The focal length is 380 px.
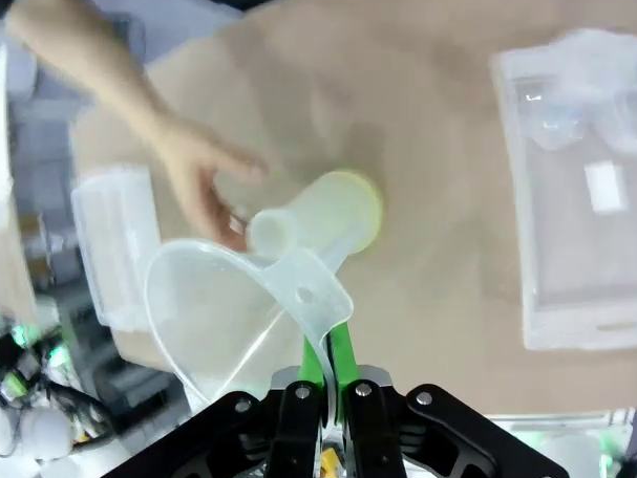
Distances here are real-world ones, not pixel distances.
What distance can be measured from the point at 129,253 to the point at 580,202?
787 millimetres

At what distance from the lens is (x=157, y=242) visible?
2.188ft

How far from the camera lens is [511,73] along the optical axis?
0.35 meters

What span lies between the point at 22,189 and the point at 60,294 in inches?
94.50

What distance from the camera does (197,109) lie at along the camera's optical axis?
1.856 ft

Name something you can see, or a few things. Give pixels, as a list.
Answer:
- funnel [225, 312]

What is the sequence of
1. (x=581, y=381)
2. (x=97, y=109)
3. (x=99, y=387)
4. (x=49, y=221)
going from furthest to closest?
(x=49, y=221) > (x=99, y=387) > (x=97, y=109) > (x=581, y=381)

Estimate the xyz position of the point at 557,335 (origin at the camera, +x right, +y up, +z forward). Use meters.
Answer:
(0.237, -0.095, 0.316)

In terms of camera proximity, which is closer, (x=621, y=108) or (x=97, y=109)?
(x=621, y=108)

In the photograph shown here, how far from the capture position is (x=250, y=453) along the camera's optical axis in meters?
0.09

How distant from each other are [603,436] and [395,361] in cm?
41.8

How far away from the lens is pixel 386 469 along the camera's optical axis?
71mm

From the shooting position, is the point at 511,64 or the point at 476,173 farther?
the point at 476,173

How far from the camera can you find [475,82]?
373mm

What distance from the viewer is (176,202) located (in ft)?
2.06

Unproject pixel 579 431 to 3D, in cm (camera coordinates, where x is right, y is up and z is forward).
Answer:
(44.1, -32.2, 47.1)

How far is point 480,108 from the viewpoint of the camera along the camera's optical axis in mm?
377

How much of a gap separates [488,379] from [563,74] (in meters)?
0.37
